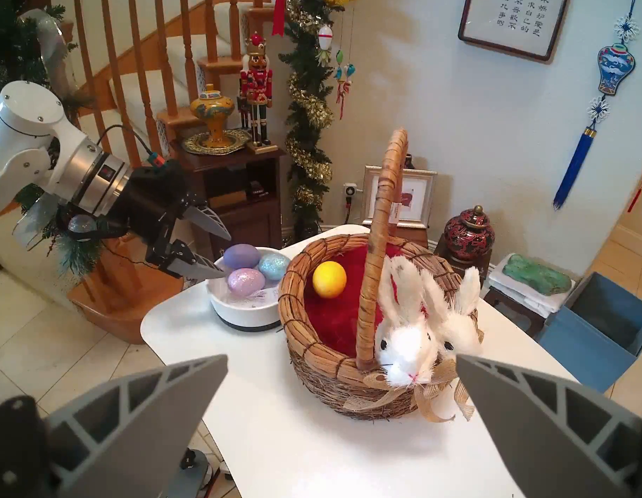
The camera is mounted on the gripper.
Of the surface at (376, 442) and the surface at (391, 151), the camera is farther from the surface at (376, 442).
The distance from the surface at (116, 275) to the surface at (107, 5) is 93cm.
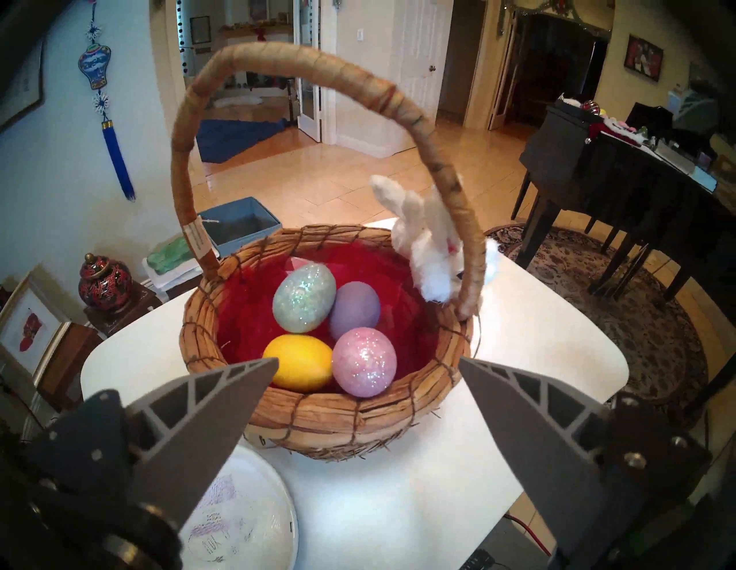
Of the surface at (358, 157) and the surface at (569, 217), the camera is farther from the surface at (358, 157).
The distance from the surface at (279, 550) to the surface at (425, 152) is 29cm.
